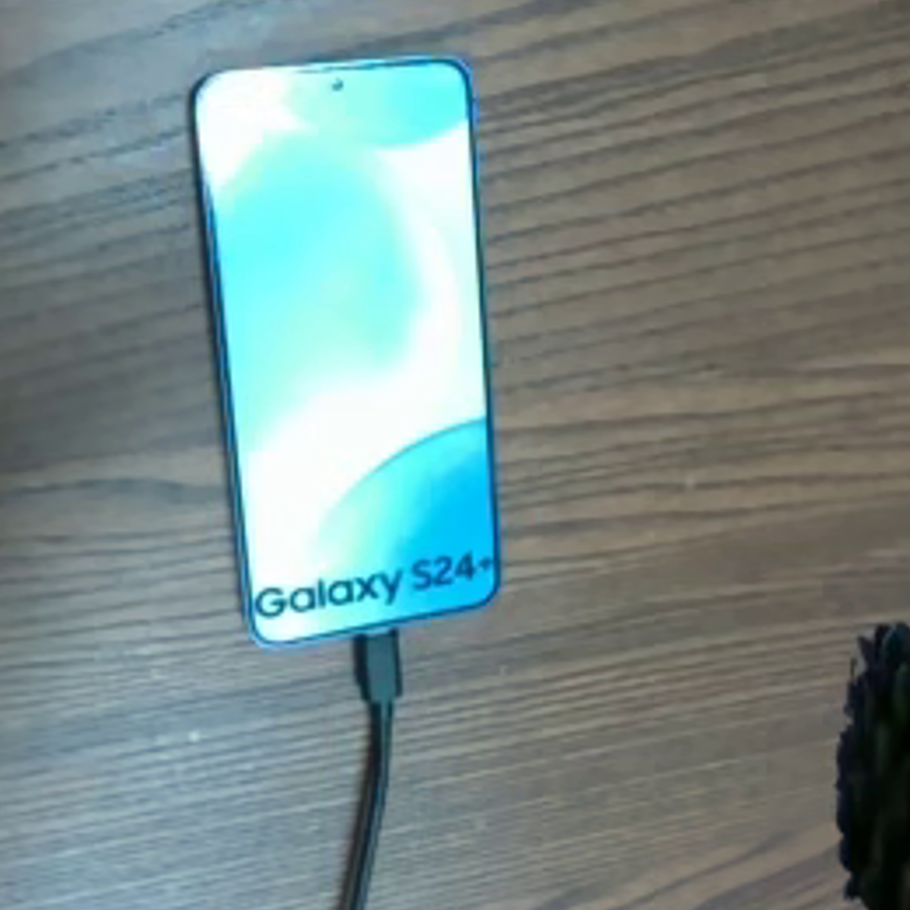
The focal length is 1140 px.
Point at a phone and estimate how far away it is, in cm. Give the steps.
Position in the image: (330, 141)
Edge pixels: (330, 64), (370, 629)
Size in the image = √((370 - 330)² + (629 - 64)²) = 566 px
Physical size ≈ 15.8 cm
Depth = focal length · physical size / size in the image = 1140 · 15.8 / 566 = 31.8 cm
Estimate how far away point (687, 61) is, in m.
0.33
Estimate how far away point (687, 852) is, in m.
0.38
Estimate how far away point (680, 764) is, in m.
0.37
